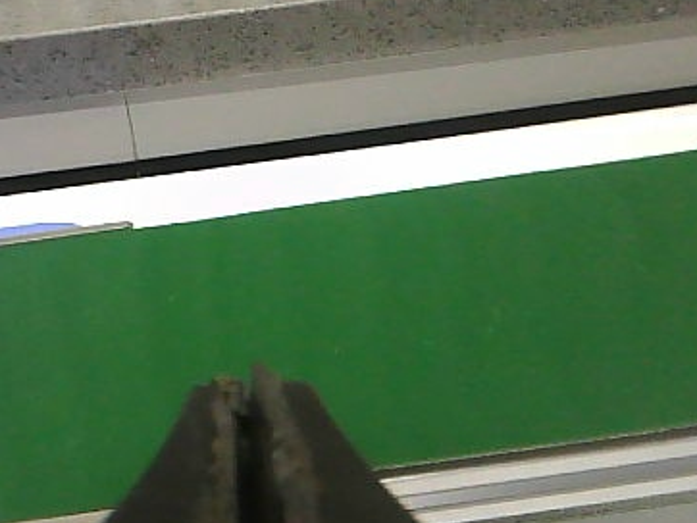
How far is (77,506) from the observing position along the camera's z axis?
24.4cm

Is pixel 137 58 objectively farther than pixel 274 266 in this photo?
Yes

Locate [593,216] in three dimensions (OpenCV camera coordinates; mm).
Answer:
(88, -17, 355)

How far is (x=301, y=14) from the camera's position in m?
0.525

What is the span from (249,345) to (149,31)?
0.274 m

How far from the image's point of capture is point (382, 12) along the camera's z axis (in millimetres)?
534

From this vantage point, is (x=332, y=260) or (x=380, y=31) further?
(x=380, y=31)

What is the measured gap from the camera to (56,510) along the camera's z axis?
0.244 m

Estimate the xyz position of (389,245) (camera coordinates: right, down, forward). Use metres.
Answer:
(0.015, -0.006, 0.347)

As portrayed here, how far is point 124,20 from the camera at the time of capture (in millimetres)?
517

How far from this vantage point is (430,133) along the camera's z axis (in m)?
0.585

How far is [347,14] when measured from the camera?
0.530 meters

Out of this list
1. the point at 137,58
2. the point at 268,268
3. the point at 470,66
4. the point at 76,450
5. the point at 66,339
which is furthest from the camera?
the point at 470,66

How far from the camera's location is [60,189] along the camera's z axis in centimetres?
54.9

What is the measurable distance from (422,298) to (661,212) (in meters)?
0.100

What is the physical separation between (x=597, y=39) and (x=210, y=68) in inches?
9.02

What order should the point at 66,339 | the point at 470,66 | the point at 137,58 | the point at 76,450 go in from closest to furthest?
the point at 76,450
the point at 66,339
the point at 137,58
the point at 470,66

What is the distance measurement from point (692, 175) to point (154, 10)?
30.4 centimetres

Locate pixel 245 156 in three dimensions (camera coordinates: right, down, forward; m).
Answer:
(-0.063, -0.065, 0.576)

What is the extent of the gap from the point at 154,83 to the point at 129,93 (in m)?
0.016

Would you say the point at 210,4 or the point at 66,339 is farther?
the point at 210,4

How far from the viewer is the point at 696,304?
1.007 feet

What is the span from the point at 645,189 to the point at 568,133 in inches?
7.69
